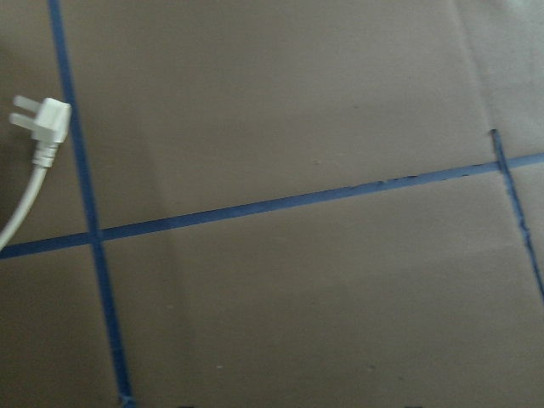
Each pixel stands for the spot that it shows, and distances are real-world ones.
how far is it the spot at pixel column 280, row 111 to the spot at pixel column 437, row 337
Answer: 25.2 cm
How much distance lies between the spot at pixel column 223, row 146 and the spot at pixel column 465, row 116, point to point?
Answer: 25.0 cm
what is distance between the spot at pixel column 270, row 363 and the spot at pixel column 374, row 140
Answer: 22.6 cm
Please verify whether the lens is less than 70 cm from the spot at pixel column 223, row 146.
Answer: yes
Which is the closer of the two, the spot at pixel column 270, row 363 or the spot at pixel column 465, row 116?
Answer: the spot at pixel column 270, row 363
